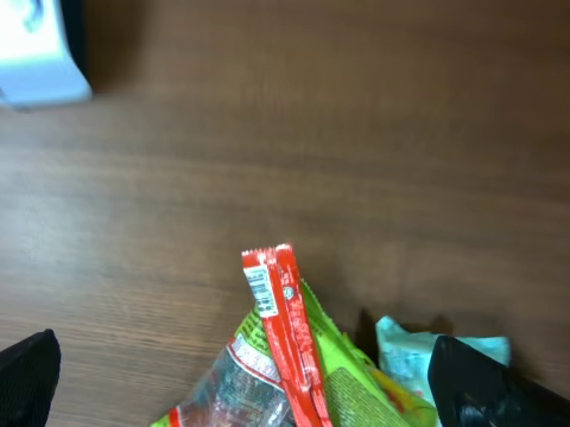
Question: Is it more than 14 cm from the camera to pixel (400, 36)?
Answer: yes

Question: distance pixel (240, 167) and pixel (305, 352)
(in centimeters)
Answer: 14.8

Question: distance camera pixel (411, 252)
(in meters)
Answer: 0.307

